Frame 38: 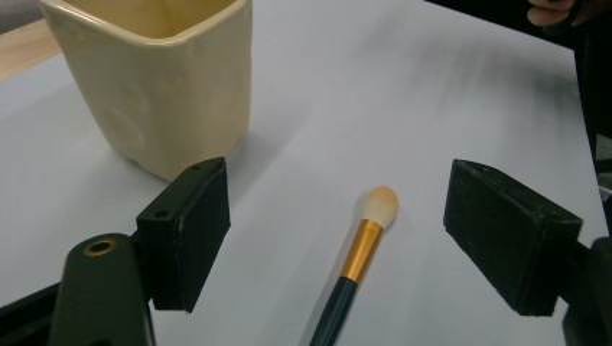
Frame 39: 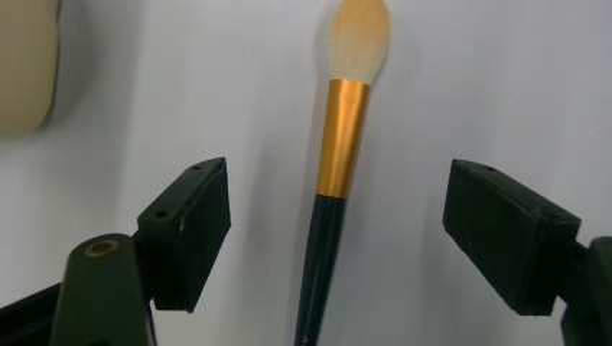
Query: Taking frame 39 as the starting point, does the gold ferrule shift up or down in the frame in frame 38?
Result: Down
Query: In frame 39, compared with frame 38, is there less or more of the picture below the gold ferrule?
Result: More
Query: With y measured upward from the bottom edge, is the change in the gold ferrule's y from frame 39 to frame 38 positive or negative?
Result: Negative
